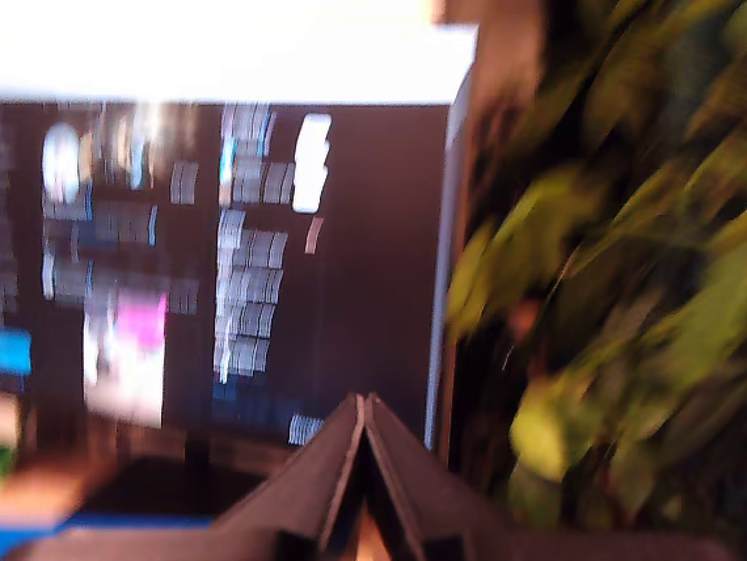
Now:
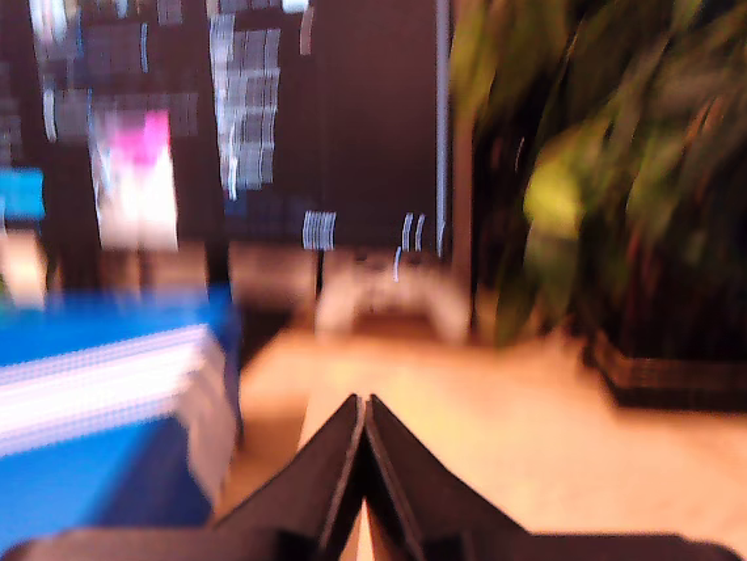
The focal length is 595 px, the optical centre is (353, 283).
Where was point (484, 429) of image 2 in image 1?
out of view
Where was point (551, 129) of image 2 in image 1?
[540, 346]
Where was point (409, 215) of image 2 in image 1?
hidden
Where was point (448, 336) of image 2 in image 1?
hidden
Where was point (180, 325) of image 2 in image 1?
out of view
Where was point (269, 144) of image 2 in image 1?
[265, 335]
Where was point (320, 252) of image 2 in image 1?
hidden
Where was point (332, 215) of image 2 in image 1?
[319, 413]
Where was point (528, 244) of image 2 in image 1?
[513, 475]
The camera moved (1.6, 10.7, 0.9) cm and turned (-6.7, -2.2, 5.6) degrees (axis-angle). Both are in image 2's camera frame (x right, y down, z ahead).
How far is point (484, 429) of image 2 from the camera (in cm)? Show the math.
Match in image 1: out of view, so can't triangulate
Depth ≈ 44.1 cm
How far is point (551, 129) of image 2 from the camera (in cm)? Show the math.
Match in image 1: (540, 346)
Lens distortion: small
With the camera's turn undone = (540, 346) rotated by (6.7, 2.2, -5.6) degrees = (567, 257)
Shift in y = 257 − 129 = 128 px
Pixels from centre = 257 − 283 = -26 px
Depth = (focal length × move down − pixels from centre × move ahead) ÷ shift = (595 × 10.7 − (-26) × 0.9) ÷ 128 = (6366.5 − (-23.4)) ÷ 128 = 6389.9 ÷ 128 = 49.9 cm
